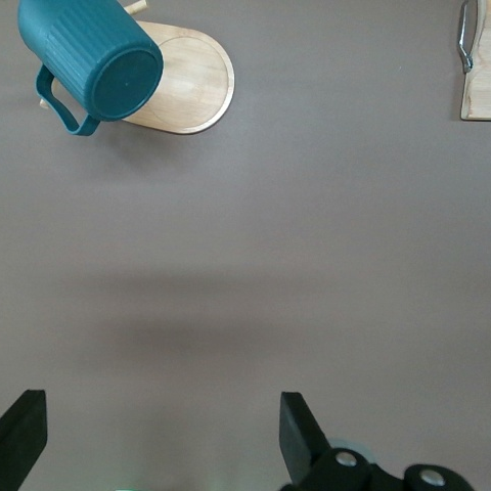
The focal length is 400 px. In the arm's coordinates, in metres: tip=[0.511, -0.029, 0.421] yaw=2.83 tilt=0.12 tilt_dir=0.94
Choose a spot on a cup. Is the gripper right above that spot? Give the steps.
Cup: pixel (90, 46)
Where the gripper would land: (194, 234)
Offset right in the image ~ -0.065 m
Offset up in the image ~ 0.182 m
Image right, in the arm's axes = (cos(yaw), sin(yaw)) = (cos(2.83), sin(2.83)) = (-0.952, 0.307)
Image up, in the arm's axes = (-sin(yaw), cos(yaw)) = (-0.307, -0.952)
Move = offset right * image right + offset up * image up = -0.065 * (-0.952, 0.307) + 0.182 * (-0.307, -0.952) = (0.006, -0.193) m
Target = tip + move = (0.511, -0.029) + (0.006, -0.193) = (0.517, -0.222) m
Length of the move = sqrt(0.006**2 + (-0.193)**2) = 0.193 m
Lined up (within 0.02 m)? 0.193 >= 0.02, so no
